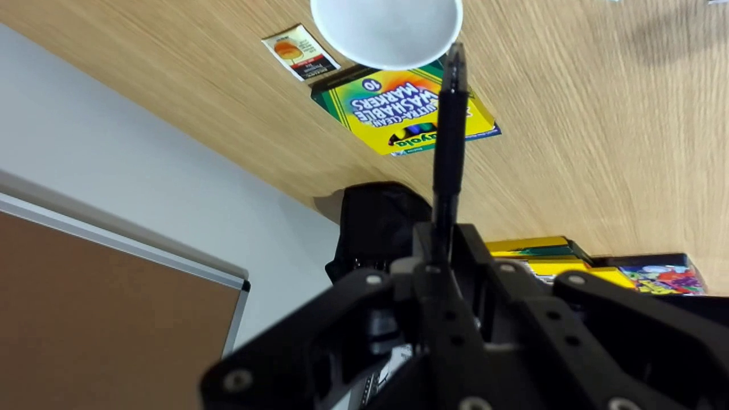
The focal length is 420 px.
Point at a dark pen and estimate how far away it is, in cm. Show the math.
Location: (454, 87)
Endpoints: (435, 152), (464, 154)
Apparent size = sqrt((464 - 435)^2 + (154 - 152)^2) = 29 px
True size ≈ 1.1 cm
Depth = focal length * true size / apparent size = 420 * 1.1 / 29 = 15.9 cm
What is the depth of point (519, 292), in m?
0.114
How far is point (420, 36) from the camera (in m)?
0.282
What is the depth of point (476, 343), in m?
0.089
